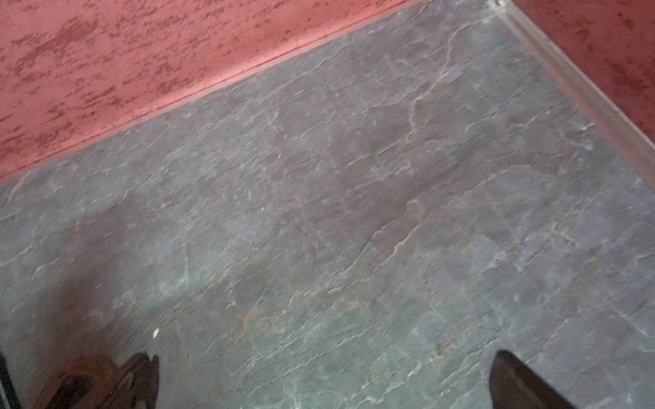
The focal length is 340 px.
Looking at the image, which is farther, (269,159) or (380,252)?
(269,159)

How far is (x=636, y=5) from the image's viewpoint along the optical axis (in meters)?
0.304

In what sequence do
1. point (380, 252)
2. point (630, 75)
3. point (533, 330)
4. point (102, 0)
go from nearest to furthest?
point (533, 330) < point (380, 252) < point (630, 75) < point (102, 0)

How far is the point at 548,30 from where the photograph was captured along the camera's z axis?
1.380ft

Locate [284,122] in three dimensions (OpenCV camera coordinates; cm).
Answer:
(-5.2, -9.4, 40.8)

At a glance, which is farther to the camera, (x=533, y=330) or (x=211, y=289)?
(x=211, y=289)

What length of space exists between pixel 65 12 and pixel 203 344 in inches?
14.52

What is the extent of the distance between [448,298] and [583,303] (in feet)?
0.306

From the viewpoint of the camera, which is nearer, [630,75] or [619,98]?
[630,75]

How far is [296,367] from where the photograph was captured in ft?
0.957

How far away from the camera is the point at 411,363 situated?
27.4 centimetres

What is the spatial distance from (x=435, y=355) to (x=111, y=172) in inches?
16.97

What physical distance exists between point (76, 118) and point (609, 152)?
0.636m

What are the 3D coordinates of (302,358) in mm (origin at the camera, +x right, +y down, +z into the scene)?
(-21, 118, 293)

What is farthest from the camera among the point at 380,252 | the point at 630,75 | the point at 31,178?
the point at 31,178

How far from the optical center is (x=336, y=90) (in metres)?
0.409

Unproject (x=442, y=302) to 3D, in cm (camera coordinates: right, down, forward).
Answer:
(9.2, 7.3, 28.7)

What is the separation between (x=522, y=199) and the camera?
0.997 ft

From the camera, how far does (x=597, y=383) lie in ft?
0.801

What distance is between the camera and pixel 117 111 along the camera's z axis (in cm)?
48.6

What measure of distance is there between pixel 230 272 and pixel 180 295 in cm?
5.6

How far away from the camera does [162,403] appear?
30.5 centimetres

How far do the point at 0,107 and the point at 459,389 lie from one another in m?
0.605
